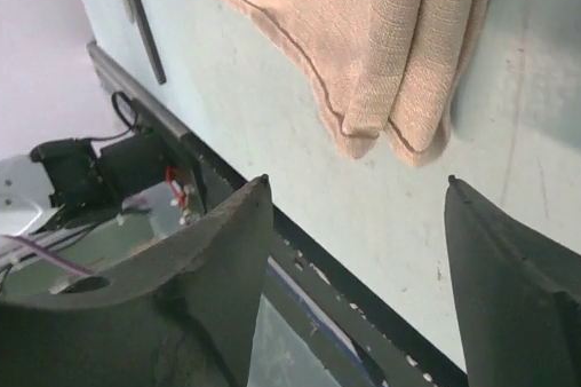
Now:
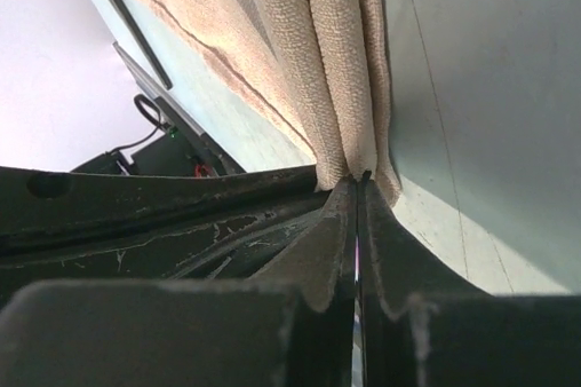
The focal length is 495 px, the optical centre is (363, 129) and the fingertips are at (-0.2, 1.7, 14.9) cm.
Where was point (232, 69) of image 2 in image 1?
[280, 26]
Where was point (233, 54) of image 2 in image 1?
[285, 13]
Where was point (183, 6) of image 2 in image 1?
out of view
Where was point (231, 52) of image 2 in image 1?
[284, 11]
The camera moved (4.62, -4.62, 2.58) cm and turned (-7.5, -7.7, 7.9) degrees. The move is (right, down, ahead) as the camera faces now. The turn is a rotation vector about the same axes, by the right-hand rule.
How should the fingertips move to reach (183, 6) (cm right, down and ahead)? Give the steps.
Match in image 1: out of view, so can't triangulate
Estimated depth ~ 22.4 cm
Right of the camera = (x - centre x) * depth / focal length = (183 - 363) * 22.4 / 495 = -8.1 cm
Down from the camera = (y - centre y) * depth / focal length = (6 - 129) * 22.4 / 495 = -5.6 cm
Offset = (right, down, depth) - fingertips = (-8.1, -5.6, 22.4) - (-0.2, 1.7, 14.9) = (-7.9, -7.3, 7.5) cm
Between the fingers? no
